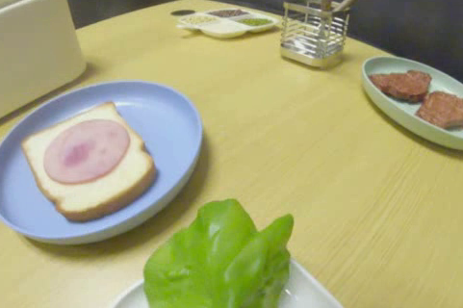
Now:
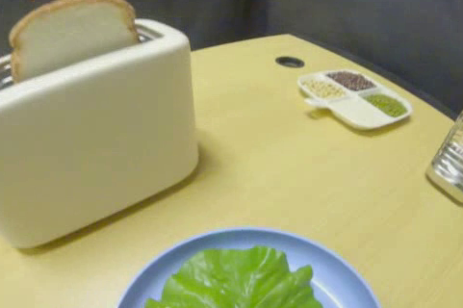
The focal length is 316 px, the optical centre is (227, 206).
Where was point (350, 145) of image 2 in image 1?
[215, 48]
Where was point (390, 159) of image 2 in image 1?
[251, 52]
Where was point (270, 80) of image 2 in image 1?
[161, 24]
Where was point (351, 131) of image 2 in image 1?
[216, 39]
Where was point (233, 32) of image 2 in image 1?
[143, 3]
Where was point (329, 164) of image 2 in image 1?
[191, 60]
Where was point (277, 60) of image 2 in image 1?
[173, 13]
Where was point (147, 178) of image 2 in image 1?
[44, 78]
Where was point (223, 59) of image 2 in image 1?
[128, 19]
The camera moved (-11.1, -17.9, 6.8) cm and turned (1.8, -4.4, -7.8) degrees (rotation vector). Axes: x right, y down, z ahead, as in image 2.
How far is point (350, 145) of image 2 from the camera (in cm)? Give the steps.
Same point in image 1: (215, 48)
Lens distortion: too large to triangulate
Depth ≈ 38.3 cm
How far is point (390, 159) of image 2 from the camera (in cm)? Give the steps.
Same point in image 1: (251, 52)
Lens distortion: too large to triangulate
Depth ≈ 36.9 cm
